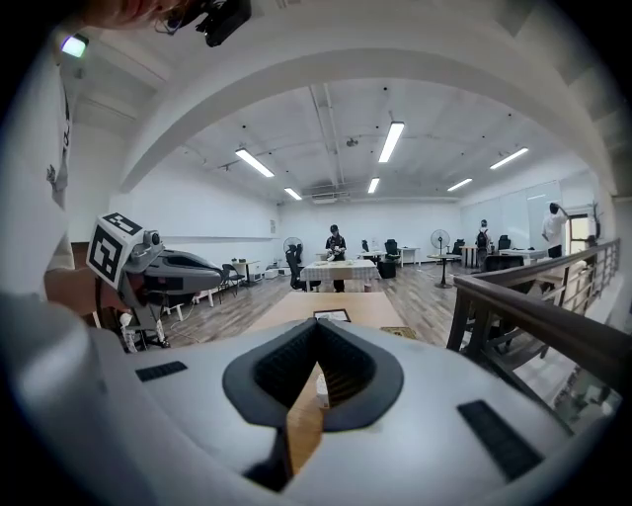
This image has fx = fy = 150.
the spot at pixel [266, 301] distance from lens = 3.26 m.
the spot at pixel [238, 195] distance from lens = 4.52 m.
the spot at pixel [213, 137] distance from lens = 2.34 m.
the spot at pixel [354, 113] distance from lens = 2.39 m.
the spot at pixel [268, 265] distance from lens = 6.46 m.
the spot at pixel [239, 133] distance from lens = 2.49 m.
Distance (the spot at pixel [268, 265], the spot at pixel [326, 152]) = 5.02 m.
